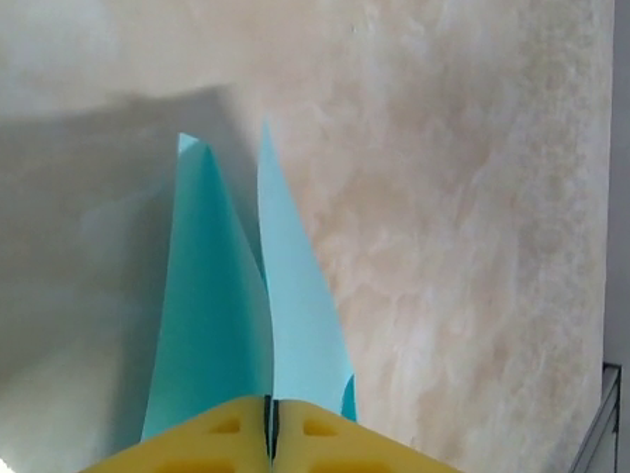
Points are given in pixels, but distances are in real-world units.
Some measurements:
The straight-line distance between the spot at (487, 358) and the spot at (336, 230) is 16.2 centimetres.
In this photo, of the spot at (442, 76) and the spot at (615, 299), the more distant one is the spot at (615, 299).
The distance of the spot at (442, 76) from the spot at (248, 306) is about 13.9 centimetres.
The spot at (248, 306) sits 14.3 centimetres from the camera.
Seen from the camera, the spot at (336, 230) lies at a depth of 17.9 centimetres.
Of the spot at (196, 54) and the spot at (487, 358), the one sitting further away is the spot at (487, 358).
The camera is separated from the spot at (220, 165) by 13.6 centimetres.
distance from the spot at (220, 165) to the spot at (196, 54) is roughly 2.7 centimetres
